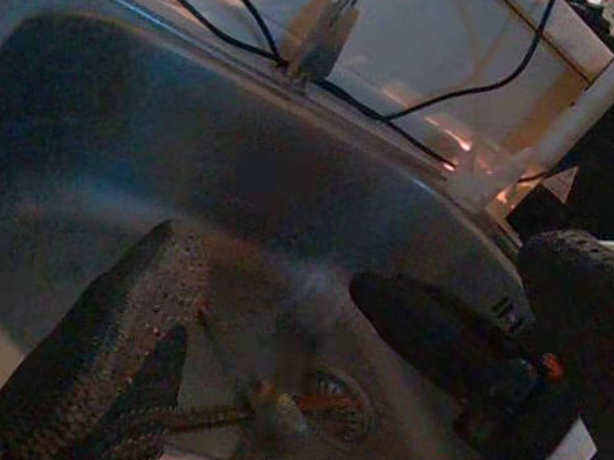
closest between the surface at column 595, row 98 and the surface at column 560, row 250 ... the surface at column 560, row 250
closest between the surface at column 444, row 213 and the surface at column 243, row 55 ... the surface at column 243, row 55
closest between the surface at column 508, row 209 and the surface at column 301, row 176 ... the surface at column 301, row 176
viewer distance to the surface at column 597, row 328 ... 3.0 inches
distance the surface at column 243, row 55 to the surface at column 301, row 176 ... 5.3 inches
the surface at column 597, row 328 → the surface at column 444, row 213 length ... 20.0 inches
